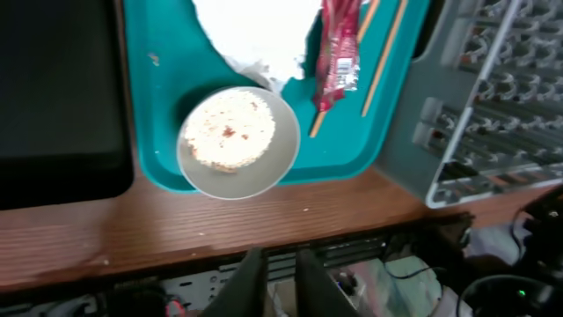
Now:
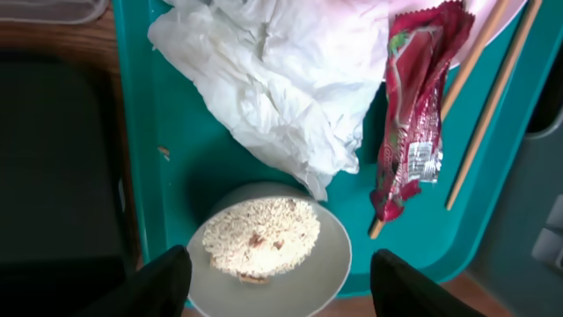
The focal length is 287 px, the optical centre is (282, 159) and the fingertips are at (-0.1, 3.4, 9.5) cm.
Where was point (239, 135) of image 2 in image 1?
[218, 43]
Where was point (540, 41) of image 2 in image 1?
out of view
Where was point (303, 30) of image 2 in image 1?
out of view
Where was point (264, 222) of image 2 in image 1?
[235, 118]
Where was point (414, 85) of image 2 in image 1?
[341, 10]
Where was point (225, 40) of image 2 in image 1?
out of view
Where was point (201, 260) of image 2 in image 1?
[185, 152]
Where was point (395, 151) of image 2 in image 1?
[328, 58]
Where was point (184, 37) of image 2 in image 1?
out of view
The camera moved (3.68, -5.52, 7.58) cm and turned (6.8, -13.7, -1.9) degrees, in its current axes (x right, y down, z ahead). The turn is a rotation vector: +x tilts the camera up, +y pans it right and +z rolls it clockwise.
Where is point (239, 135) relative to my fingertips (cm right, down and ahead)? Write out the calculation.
Match in image 1: (218, 43)
Lens distortion: small
With the camera's turn undone = (218, 43) rotated by (-6.8, 13.7, 1.9) degrees = (292, 82)
Parallax in x = 292 - 239 = 53 px
Pixels from centre = 292 - 282 = 10 px
Depth = (focal length × move right - pixels from centre × move ahead) / parallax = (287 × 3.68 - 10 × 7.58) / 53 = (1056.16 - 75.8) / 53 = 980.36 / 53 = 18.5 cm
Right of the camera = (x - centre x) × depth / focal length = (239 - 282) × 18.5 / 287 = -2.8 cm
Down from the camera = (y - centre y) × depth / focal length = (135 - 159) × 18.5 / 287 = -1.5 cm
Offset = (right, down, depth) - fingertips = (-2.8, -1.5, 18.5) - (-0.1, 3.4, 9.5) = (-2.7, -4.9, 9.0) cm
Is that point where the fingertips would close? no
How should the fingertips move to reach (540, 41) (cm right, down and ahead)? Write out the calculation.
Match in image 1: out of view, so can't triangulate
Estimated depth ≈ 21.2 cm
Right of the camera ≈ 19.3 cm
Down from the camera ≈ -8.8 cm
Offset = (right, down, depth) - fingertips = (19.3, -8.8, 21.2) - (-0.1, 3.4, 9.5) = (19.4, -12.2, 11.7) cm
Is that point where the fingertips would close? no
